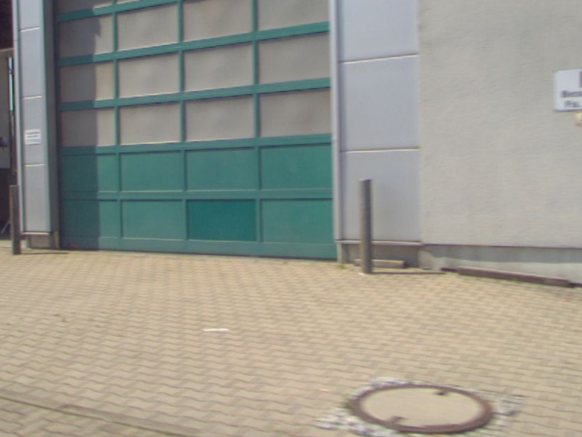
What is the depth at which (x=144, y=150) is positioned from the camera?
10.2 metres

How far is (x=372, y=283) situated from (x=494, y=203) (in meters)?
1.53

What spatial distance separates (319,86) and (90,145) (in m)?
3.86

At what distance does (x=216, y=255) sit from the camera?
9694 mm

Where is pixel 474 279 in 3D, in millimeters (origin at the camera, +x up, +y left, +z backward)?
(-600, -1872, -7745)

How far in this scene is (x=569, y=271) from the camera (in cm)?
764

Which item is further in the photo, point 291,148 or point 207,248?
point 207,248

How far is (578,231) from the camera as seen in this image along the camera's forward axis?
753cm

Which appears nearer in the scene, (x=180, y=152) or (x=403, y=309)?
(x=403, y=309)

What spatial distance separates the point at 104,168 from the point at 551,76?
20.4 feet

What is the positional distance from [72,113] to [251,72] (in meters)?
3.27

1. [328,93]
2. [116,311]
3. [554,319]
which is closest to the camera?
[554,319]

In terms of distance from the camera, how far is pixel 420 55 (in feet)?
26.6

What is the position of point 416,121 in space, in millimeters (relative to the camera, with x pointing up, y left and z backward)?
(1044, -1371, -8195)

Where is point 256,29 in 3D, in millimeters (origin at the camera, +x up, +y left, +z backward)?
(2335, 458, -9278)

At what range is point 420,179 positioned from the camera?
8206 millimetres

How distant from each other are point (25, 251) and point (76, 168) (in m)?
1.47

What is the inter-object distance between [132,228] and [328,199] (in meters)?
3.13

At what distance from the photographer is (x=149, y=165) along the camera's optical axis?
33.5 feet

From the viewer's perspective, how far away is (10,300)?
24.3ft

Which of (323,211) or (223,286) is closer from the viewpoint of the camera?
(223,286)

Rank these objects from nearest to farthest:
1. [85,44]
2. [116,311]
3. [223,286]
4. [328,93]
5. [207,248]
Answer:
[116,311] → [223,286] → [328,93] → [207,248] → [85,44]

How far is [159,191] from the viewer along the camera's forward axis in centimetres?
1017
